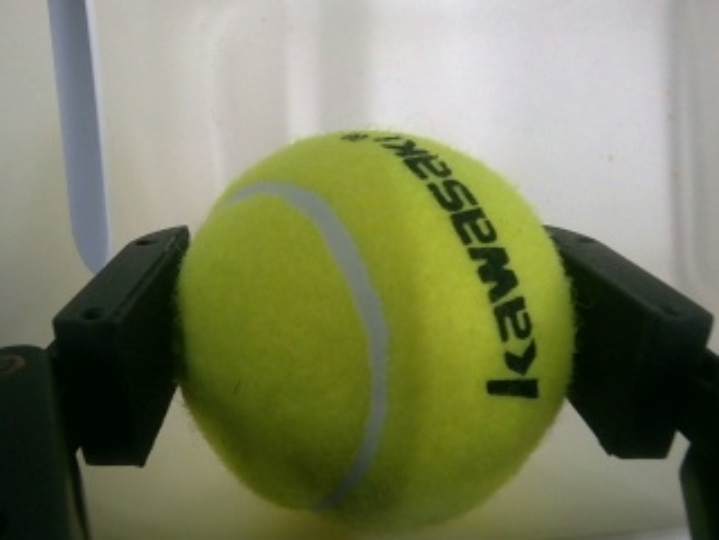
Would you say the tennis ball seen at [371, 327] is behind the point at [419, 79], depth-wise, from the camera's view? no
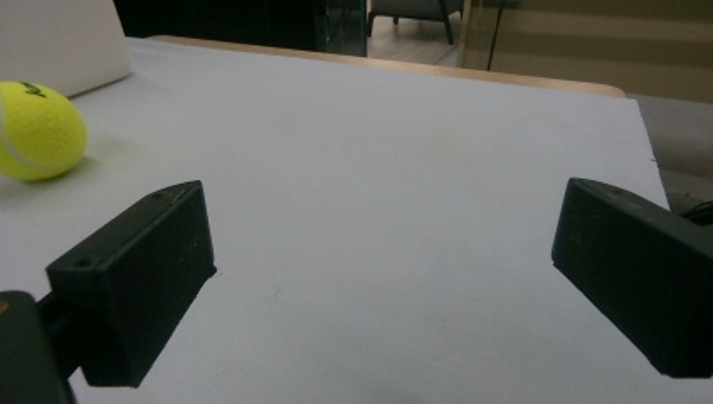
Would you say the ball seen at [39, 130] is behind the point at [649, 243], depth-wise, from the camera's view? yes
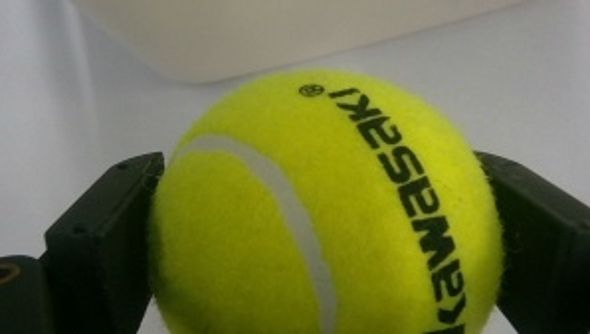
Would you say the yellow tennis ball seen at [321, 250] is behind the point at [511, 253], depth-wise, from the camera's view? no
